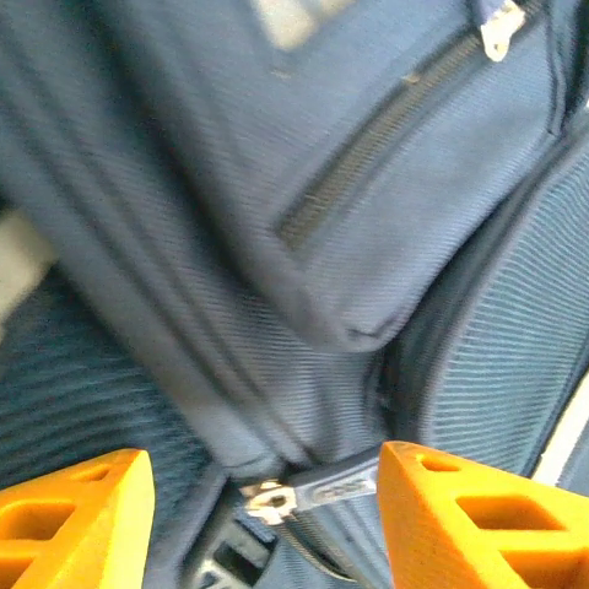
Q: What is the current distance between the fingertips and the closed pocket zip at (384, 136)?
A: about 2.8 inches
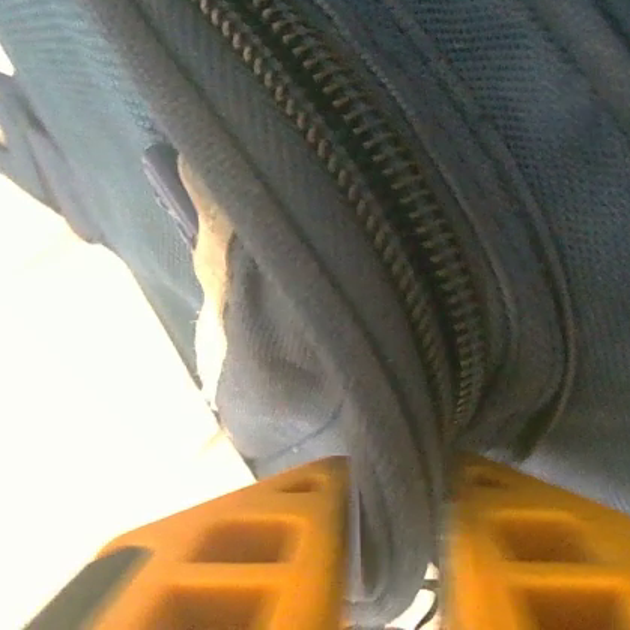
Q: What is the current distance between the fingertips and the zip at (369, 194)?
A: about 1.8 inches
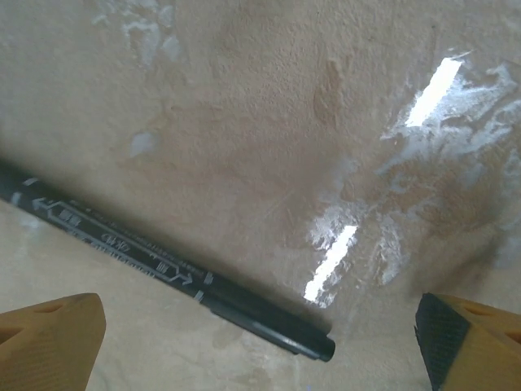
Q: What is the current distance between the fingertips and the black marker at (163, 269)?
A: about 1.2 inches
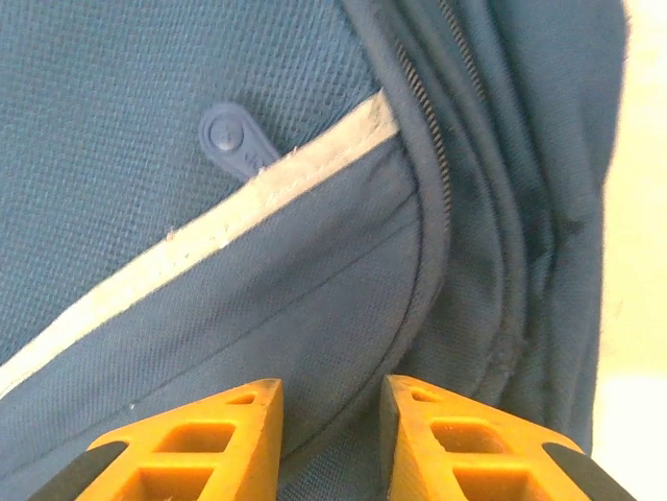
Q: What is the current distance between the fingertips and the zip at (417, 94)?
A: about 2.7 inches
